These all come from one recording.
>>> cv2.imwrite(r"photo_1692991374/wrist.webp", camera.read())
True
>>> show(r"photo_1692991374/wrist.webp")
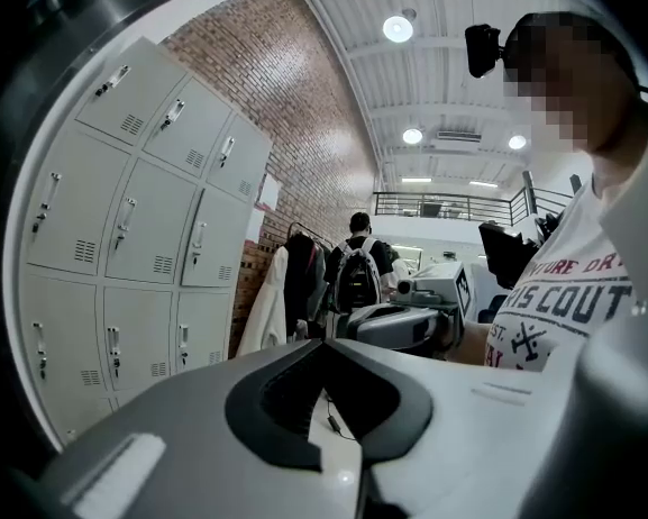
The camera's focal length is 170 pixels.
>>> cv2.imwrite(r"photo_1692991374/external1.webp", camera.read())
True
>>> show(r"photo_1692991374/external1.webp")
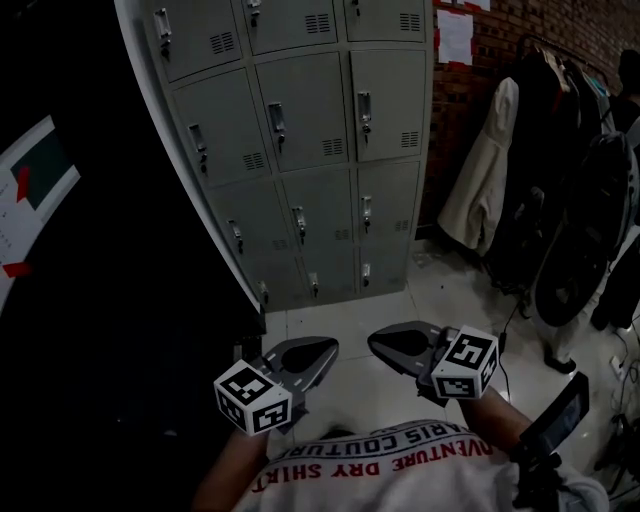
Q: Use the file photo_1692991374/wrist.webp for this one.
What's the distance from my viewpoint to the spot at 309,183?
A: Approximately 205 centimetres
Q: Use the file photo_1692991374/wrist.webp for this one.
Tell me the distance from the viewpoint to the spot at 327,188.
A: Approximately 246 centimetres
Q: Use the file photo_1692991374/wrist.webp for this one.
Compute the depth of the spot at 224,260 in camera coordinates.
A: Approximately 74 centimetres
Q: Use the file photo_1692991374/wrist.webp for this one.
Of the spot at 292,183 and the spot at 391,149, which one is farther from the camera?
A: The spot at 391,149
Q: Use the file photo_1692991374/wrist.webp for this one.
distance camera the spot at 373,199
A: Approximately 506 centimetres
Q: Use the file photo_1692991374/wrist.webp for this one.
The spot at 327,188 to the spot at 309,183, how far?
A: Approximately 49 centimetres
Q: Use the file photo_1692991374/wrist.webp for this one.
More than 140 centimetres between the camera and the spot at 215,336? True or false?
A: False
